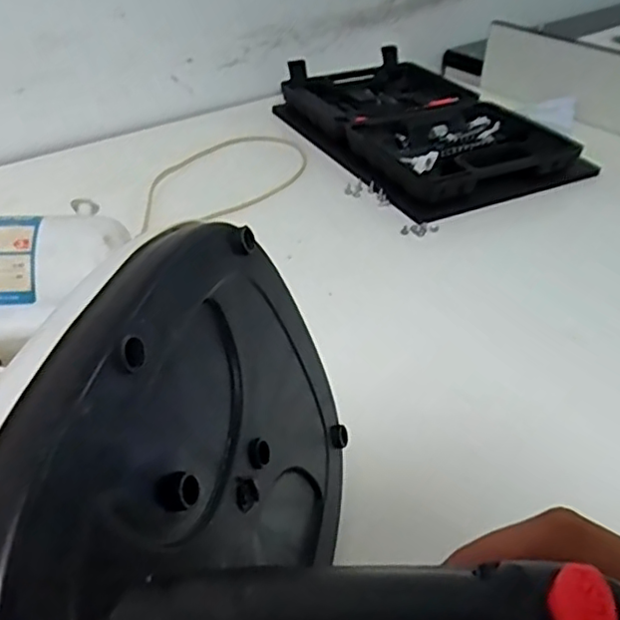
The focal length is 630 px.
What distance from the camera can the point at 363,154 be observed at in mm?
684

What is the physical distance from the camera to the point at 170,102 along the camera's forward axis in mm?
796

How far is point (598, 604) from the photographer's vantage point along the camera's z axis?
105mm

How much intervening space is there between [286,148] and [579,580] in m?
0.68

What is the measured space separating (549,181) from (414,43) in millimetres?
582

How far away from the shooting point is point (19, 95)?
699mm

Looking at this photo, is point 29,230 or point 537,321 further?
point 537,321

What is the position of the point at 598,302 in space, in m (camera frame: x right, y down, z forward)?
(0.476, -0.012, 1.036)

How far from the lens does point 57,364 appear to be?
0.603ft

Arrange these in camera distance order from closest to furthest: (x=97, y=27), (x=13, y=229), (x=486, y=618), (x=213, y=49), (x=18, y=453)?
(x=486, y=618), (x=18, y=453), (x=13, y=229), (x=97, y=27), (x=213, y=49)

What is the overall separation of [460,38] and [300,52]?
12.24 inches

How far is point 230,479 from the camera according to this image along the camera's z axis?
0.799 feet

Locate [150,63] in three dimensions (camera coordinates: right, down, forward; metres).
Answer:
(-0.192, -0.295, 0.753)

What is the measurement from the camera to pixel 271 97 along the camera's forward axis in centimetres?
83.7

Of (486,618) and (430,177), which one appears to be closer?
(486,618)

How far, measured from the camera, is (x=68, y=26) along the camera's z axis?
0.69m

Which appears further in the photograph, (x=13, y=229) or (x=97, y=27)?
(x=97, y=27)

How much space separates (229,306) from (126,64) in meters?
0.58

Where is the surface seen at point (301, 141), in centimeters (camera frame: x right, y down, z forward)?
(-1.1, -21.2, 78.9)

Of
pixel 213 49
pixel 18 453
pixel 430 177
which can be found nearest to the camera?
pixel 18 453

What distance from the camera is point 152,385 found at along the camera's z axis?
20.7 centimetres

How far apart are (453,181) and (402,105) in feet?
0.87

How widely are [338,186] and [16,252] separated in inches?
14.28
